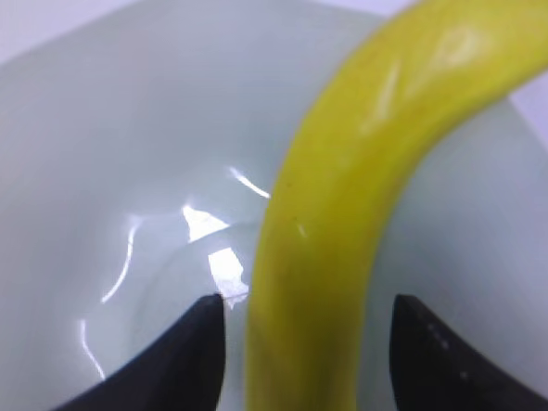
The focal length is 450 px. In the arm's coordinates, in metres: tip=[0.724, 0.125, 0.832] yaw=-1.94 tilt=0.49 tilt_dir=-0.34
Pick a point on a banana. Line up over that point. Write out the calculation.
Banana: pixel (308, 236)
Where the gripper would land: (306, 323)
Error right in the image ≈ 0.001 m
Error up in the image ≈ 0.029 m
Image right, in the arm's axes = (cos(yaw), sin(yaw)) = (cos(-1.94), sin(-1.94)) = (-0.361, -0.933)
Image up, in the arm's axes = (-sin(yaw), cos(yaw)) = (0.933, -0.361)
Move = error right × image right + error up × image up = 0.001 × (-0.361, -0.933) + 0.029 × (0.933, -0.361) = (0.027, -0.011) m
Goal = tip + move = (0.724, 0.125) + (0.027, -0.011) = (0.751, 0.114) m
Length of the move = √(0.027² + (-0.011)²) = 0.029 m
Lined up before the move (within 0.02 m)? 0.029 ≥ 0.02, so no
